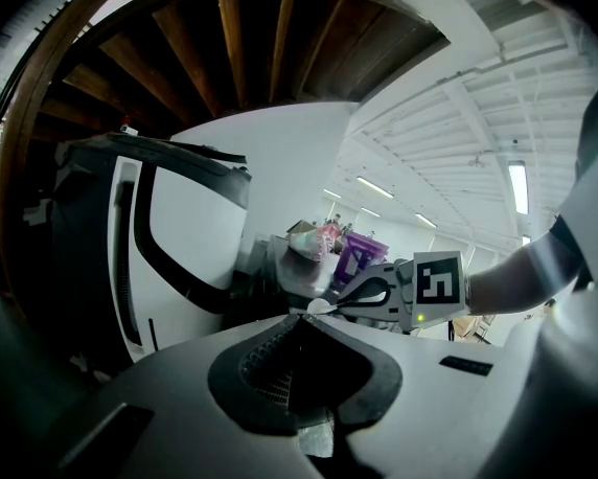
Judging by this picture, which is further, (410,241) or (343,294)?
(410,241)

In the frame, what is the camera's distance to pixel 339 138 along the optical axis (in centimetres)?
159.4

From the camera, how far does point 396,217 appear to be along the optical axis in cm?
530.4

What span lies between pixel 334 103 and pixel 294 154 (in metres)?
0.795

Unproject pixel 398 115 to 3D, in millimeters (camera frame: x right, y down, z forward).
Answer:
(1253, -1545, 1469)

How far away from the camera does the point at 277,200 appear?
164.3 cm

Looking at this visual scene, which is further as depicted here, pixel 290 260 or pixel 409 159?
pixel 409 159

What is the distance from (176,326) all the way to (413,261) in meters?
0.617

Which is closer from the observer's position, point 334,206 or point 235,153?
point 235,153

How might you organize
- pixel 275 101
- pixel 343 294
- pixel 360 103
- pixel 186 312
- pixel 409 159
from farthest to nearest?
pixel 409 159, pixel 360 103, pixel 275 101, pixel 186 312, pixel 343 294

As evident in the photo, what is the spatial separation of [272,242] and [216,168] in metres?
0.376

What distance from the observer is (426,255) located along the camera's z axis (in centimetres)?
16.8

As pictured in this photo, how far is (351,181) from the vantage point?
421.2 cm

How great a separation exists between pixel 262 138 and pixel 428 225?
19.982 feet

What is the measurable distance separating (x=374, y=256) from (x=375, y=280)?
283mm

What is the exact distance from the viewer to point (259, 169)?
4.906 feet

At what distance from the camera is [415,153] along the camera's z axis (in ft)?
6.718

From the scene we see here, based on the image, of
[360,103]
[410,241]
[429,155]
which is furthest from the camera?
[410,241]

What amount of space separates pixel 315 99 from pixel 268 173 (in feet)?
3.111

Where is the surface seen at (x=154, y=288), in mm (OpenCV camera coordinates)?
(-387, 133, 326)

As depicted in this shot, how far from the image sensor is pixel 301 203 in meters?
1.728

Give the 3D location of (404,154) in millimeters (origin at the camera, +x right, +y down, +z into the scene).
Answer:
(1828, -1474, 2246)

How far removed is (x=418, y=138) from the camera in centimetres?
168.5
